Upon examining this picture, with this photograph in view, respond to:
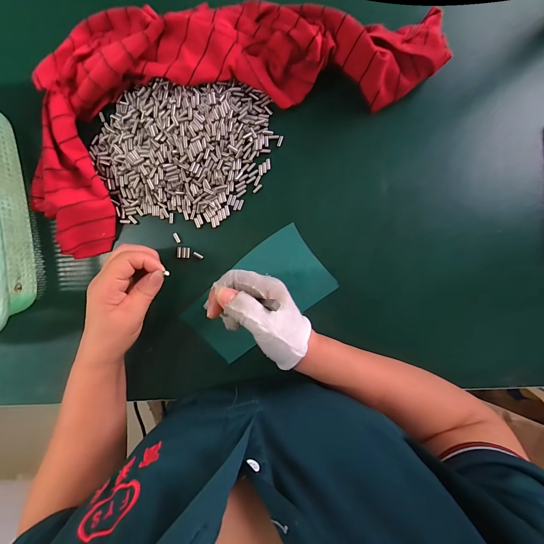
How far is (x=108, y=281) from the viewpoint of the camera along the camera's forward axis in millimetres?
283

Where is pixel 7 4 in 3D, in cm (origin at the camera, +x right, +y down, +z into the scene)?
(-42.3, -42.7, 45.0)

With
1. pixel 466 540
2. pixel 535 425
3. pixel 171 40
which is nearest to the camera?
pixel 466 540

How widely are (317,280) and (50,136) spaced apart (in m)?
0.357

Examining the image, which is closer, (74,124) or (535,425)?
(74,124)

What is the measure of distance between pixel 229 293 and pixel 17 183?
0.992ft

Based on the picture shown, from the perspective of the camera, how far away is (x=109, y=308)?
0.283 m

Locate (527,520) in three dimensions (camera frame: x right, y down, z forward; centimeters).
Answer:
(15.8, 15.4, 18.4)

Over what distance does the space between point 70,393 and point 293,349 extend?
0.239 metres

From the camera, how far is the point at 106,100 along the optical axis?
347mm

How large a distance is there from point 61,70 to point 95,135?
0.069 meters

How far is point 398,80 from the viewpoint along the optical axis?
329 mm

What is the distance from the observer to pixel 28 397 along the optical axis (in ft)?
1.240

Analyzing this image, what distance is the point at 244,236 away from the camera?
1.191ft

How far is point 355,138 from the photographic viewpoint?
36.6 centimetres

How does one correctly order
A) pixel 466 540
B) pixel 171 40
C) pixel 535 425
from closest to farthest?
pixel 466 540, pixel 171 40, pixel 535 425

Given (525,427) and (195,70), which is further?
(525,427)

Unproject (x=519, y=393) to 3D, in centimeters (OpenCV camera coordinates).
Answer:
(79.4, 39.0, 95.2)

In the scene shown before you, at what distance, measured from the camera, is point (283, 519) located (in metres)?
0.167

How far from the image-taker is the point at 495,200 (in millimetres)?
364

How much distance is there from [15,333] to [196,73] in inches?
15.73

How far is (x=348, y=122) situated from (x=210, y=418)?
14.37 inches

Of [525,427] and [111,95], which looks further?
[525,427]
